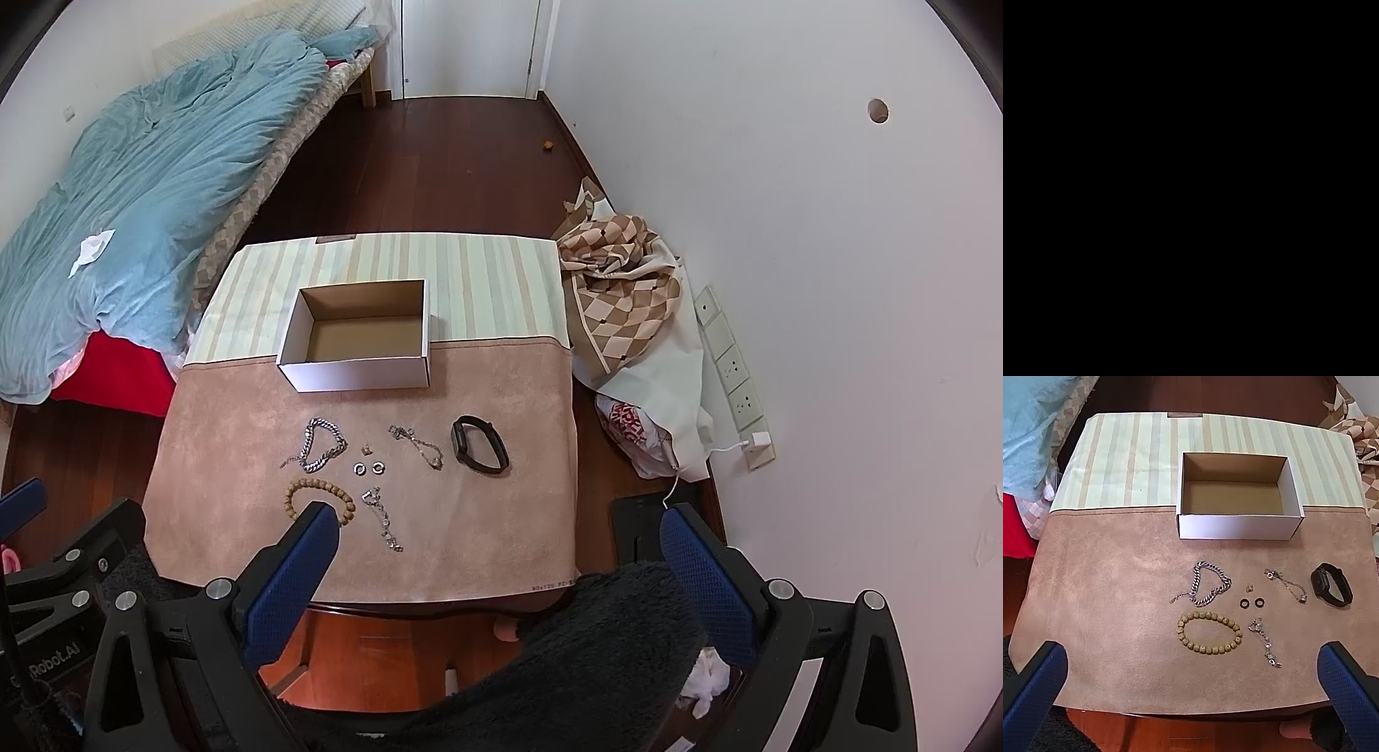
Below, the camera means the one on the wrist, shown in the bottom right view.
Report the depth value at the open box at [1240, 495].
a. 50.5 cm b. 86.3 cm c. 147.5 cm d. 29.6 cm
a.
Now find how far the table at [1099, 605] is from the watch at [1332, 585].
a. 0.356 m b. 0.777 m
a.
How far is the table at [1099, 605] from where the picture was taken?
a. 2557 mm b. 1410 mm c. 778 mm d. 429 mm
d.
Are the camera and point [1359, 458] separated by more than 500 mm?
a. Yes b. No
a.
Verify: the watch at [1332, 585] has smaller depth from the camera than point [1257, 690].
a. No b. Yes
a.
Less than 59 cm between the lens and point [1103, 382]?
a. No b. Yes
a.
